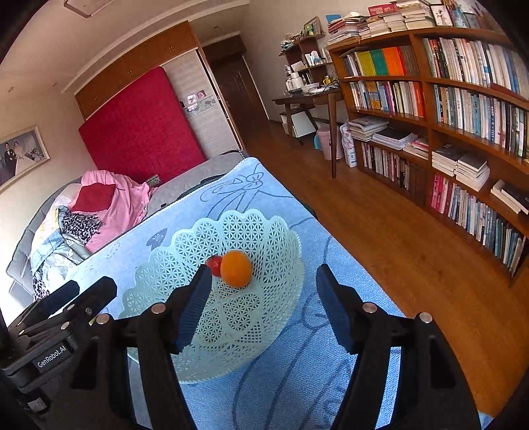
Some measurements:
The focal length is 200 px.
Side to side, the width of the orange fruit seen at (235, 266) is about 3.6 centimetres.
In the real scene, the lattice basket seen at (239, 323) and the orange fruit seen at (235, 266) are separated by 6.2 centimetres, point to point.
